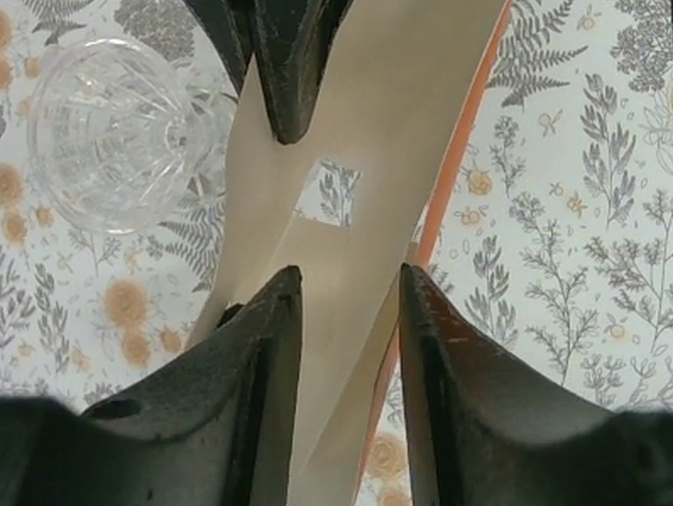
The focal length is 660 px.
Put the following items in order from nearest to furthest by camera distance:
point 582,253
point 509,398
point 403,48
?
1. point 509,398
2. point 403,48
3. point 582,253

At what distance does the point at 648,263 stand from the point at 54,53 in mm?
535

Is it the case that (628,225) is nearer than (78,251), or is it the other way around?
(628,225)

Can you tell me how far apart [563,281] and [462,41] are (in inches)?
13.48

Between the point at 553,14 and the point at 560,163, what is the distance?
10.7 centimetres

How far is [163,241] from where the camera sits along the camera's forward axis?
0.590 meters

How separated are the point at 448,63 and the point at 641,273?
0.345 metres

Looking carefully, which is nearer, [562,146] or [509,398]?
[509,398]

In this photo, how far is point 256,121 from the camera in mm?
153

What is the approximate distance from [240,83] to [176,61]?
44.8 cm

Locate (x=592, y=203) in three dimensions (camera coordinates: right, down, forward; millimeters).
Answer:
(183, -35, 466)

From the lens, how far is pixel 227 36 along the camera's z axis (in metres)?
0.132

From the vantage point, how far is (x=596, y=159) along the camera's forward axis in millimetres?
461

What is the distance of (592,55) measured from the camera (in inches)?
17.74

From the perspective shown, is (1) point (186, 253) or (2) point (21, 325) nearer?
(1) point (186, 253)

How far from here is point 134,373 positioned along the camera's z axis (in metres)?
0.621

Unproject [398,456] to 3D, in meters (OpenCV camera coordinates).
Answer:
(0.050, 0.162, 0.545)

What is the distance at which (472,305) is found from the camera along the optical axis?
1.661ft

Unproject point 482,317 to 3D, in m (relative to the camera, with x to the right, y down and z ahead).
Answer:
(0.111, 0.048, 0.505)

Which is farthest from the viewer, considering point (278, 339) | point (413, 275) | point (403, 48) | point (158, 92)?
point (158, 92)

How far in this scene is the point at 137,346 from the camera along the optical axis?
616 millimetres

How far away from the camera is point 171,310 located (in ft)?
1.963

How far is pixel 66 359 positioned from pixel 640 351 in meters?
0.504
